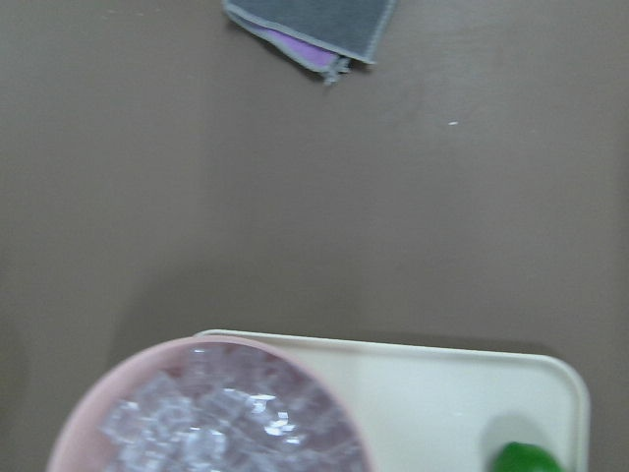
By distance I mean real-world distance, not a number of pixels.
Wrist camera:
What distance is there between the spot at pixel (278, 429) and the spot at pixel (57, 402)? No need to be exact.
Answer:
8 inches
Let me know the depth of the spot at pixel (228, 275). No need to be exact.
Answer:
15 inches
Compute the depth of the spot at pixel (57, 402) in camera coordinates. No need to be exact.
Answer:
15 inches
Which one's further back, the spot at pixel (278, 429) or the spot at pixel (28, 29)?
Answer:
the spot at pixel (28, 29)
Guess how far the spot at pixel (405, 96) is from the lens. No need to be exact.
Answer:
15 inches
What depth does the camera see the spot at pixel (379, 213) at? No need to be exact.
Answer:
14 inches
